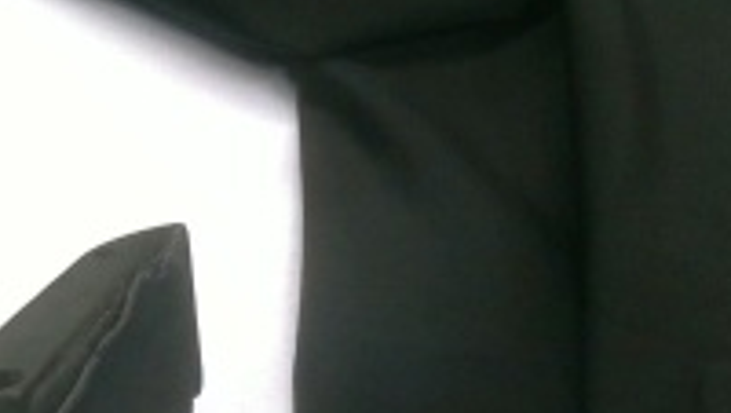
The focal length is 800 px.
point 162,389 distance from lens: 9.0 cm
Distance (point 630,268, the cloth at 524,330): 2.8 cm
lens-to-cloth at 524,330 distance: 17.1 cm
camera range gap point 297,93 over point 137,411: 11.6 cm
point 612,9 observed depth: 20.3 cm
